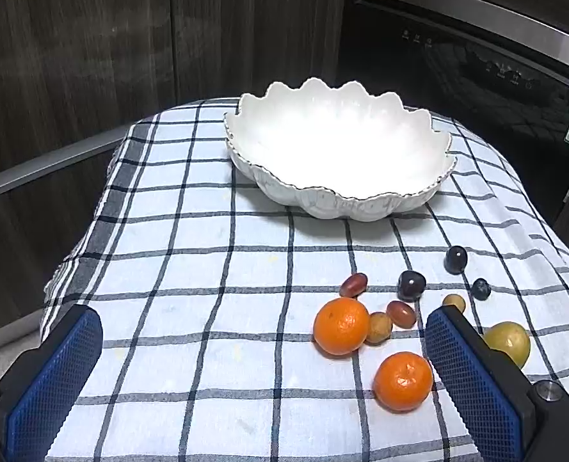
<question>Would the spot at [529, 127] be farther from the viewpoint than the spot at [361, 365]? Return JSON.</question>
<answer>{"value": true}</answer>
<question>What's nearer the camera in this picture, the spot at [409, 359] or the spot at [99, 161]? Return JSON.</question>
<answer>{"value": "spot at [409, 359]"}</answer>
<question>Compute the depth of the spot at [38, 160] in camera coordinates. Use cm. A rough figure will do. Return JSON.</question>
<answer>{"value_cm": 57}</answer>
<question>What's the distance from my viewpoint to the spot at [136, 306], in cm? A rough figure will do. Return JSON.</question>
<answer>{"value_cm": 33}</answer>
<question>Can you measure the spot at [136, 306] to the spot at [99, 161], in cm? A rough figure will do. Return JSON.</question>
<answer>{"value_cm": 43}</answer>
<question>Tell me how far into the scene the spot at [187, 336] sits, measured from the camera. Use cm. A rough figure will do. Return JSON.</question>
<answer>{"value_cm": 31}</answer>
